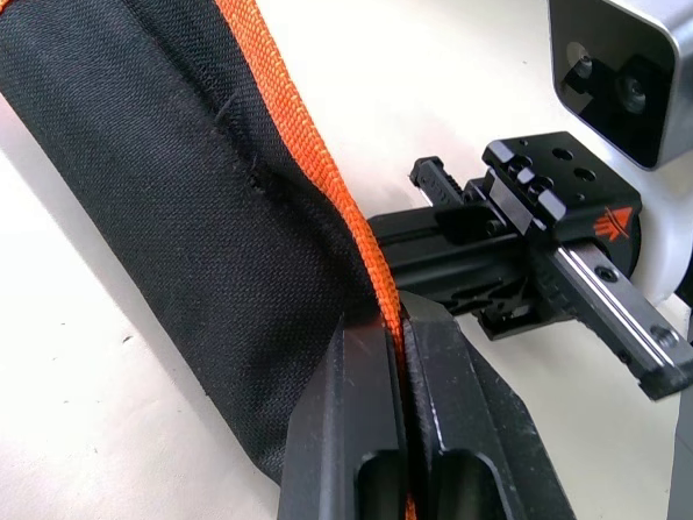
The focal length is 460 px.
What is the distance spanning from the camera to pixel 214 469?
112 mm

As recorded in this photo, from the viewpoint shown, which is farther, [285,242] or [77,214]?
[77,214]

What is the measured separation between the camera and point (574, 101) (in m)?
0.132

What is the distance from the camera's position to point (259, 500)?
0.112 metres

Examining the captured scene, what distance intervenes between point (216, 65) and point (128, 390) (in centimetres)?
8.1

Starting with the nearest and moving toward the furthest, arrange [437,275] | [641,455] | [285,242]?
[285,242] < [437,275] < [641,455]

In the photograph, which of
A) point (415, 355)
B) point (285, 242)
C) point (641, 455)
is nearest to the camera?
point (415, 355)

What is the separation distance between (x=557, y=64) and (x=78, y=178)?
13.3 centimetres

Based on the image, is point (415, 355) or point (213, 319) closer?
point (415, 355)

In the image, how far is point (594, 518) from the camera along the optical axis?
15.1cm

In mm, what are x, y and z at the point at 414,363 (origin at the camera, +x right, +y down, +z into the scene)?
(10, 15, 69)

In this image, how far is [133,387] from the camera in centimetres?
11.6

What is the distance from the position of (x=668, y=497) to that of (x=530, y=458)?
164mm

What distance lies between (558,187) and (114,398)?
5.09 inches

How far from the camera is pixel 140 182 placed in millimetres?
105

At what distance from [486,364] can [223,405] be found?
0.064 metres

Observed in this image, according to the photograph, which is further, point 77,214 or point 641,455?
point 641,455

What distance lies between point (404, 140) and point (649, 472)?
0.568 ft

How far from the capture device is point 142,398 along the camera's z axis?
11.5 cm

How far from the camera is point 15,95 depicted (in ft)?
0.392

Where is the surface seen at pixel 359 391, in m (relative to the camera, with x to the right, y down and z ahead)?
(0.002, 0.018, 0.064)

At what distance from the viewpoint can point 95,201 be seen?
11.4 centimetres

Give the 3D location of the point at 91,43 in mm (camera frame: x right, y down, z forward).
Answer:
(-62, -52, 110)
